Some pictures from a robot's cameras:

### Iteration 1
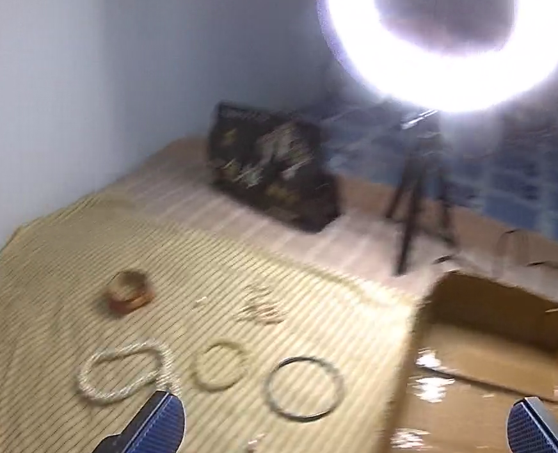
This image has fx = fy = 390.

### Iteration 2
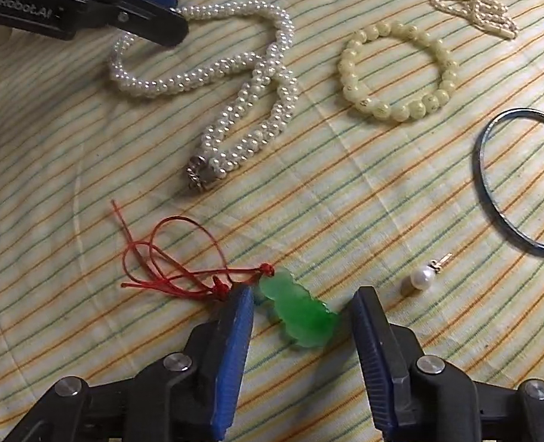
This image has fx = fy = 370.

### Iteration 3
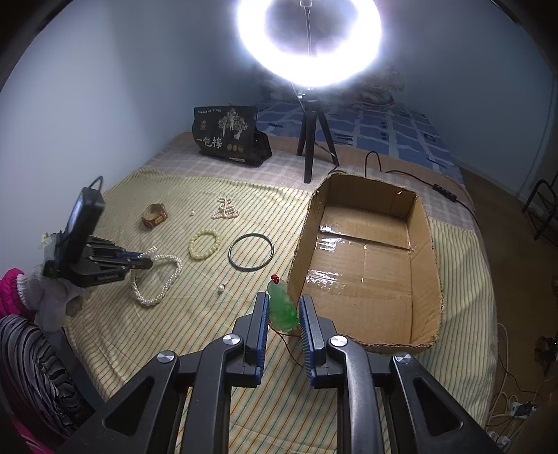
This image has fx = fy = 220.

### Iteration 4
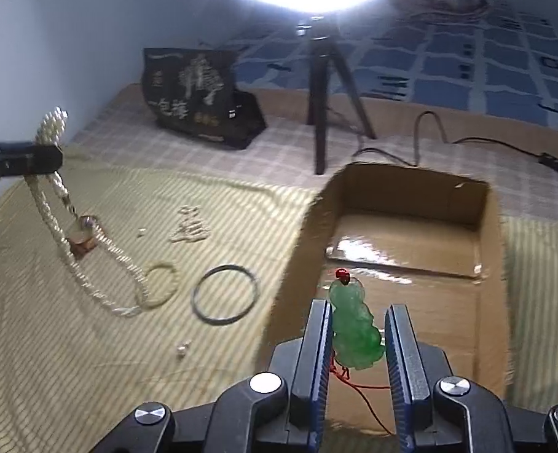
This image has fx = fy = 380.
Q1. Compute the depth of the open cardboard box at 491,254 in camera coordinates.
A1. 30.4 cm

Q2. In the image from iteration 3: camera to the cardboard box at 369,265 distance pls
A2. 28.9 cm

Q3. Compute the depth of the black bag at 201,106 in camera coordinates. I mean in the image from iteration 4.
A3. 55.4 cm

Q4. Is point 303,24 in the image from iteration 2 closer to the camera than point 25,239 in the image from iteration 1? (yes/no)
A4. Yes

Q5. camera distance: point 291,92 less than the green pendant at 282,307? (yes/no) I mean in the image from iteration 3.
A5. No

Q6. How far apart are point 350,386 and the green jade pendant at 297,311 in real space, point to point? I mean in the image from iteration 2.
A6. 3.0 cm

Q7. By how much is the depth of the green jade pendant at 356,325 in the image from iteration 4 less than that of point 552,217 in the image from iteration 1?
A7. 52.8 cm

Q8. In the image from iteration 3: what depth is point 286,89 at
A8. 97.5 cm

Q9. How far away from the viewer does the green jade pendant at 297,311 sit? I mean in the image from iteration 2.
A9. 11.7 cm

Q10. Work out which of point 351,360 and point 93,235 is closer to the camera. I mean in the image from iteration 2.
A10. Point 351,360

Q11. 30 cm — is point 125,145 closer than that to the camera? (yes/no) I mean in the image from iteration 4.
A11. No

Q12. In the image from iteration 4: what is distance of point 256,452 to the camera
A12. 6.5 cm

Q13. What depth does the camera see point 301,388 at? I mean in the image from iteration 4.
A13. 7.8 cm

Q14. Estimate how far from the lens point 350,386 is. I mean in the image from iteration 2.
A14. 10.8 cm

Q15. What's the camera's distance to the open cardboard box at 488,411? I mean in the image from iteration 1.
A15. 28.1 cm

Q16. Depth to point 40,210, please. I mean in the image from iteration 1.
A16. 59.6 cm

